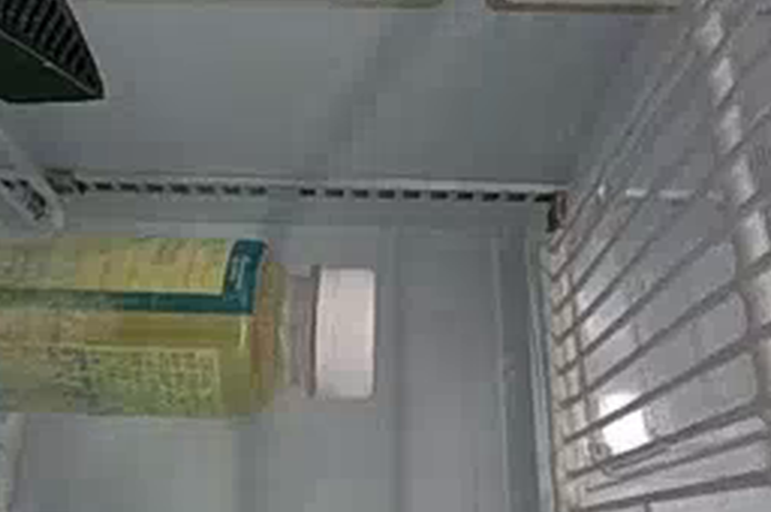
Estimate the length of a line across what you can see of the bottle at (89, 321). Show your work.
Physical size ≈ 5.0 cm
Endpoints: (87, 410), (91, 239)
Size in the image = sqrt((91 - 87)^2 + (410 - 239)^2) = 171 px
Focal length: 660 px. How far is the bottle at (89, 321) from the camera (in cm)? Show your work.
Distance = focal length * physical size / size in the image = 660 * 5.0 / 171 = 19.3 cm
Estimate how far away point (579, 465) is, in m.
0.304
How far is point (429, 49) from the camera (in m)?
0.257
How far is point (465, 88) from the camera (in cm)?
27.7
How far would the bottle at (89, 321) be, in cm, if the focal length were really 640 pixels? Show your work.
Distance = focal length * physical size / size in the image = 640 * 5.0 / 171 = 18.7 cm
